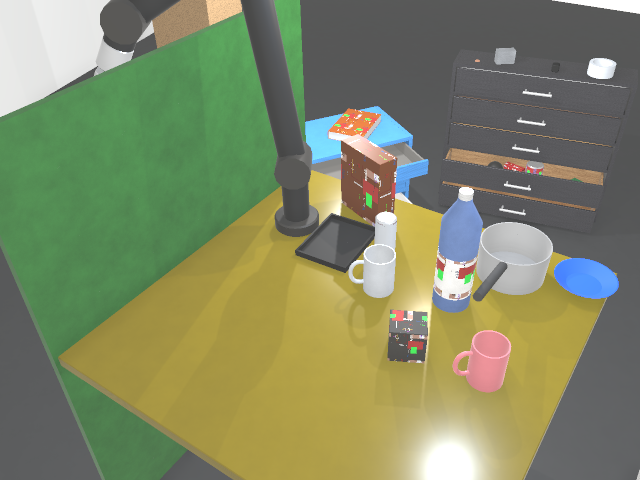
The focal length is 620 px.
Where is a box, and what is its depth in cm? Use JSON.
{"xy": [407, 336], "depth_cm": 128.5}
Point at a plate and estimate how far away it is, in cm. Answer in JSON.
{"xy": [586, 278], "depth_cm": 152.5}
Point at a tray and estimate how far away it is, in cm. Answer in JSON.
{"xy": [337, 242], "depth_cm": 166.4}
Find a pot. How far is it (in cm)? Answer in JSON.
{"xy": [513, 250], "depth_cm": 160.8}
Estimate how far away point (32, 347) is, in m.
2.315
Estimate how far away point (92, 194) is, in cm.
129.9
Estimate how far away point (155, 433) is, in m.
1.778
